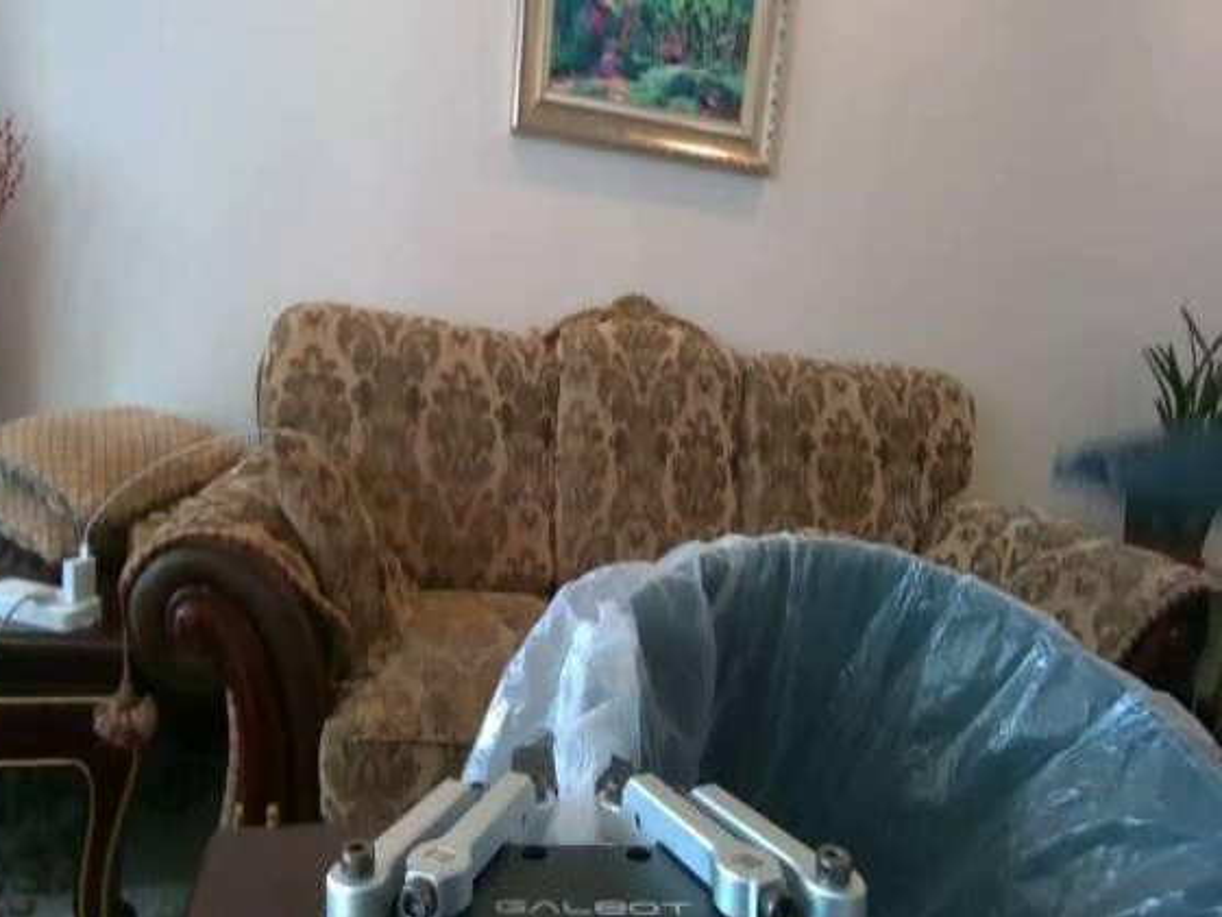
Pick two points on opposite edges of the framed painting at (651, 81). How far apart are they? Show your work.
Physical size ≈ 79.8 cm
Opposite edges: (518, 75), (779, 87)
Apparent size = √((779 − 518)² + (87 − 75)²) = 261 px
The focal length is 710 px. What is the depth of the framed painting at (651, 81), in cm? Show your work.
Depth = focal length × physical size ÷ apparent size = 710 × 79.8 ÷ 261 = 217.1 cm
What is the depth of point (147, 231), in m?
1.902
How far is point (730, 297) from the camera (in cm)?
224.8
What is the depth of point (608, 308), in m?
2.120
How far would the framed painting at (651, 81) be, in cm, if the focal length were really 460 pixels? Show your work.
Depth = focal length × physical size ÷ apparent size = 460 × 79.8 ÷ 261 = 140.6 cm
